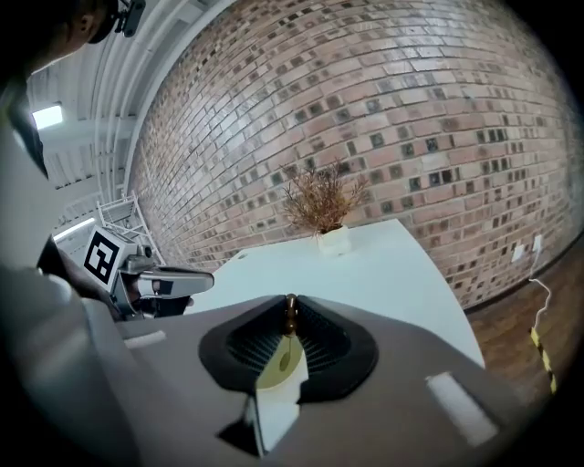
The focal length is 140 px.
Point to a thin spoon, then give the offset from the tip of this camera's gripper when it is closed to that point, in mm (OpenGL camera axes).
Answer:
[289, 321], offset (5, -20, 9)

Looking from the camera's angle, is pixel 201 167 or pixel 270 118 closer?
pixel 270 118

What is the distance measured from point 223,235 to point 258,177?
1.552 ft

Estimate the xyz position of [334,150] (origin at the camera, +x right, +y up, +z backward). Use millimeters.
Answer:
(149, 279, -439)

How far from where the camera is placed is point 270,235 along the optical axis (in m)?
0.69

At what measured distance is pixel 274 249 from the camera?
62.1 centimetres

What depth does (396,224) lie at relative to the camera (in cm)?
40.2

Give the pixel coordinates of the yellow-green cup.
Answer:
(268, 376)

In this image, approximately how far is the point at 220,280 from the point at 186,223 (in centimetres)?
77.5

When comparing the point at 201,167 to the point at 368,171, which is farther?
the point at 201,167

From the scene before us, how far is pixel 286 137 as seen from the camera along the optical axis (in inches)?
18.74

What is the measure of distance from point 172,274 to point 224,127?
2.313 feet

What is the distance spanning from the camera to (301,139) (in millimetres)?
461

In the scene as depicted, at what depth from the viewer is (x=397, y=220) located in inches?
16.84

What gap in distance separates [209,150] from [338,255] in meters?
0.81

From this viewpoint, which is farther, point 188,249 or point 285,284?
point 188,249

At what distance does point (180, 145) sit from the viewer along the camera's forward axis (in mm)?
691

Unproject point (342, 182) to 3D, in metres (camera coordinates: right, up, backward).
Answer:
(0.184, 0.171, -0.473)

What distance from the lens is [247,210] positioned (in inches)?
26.73
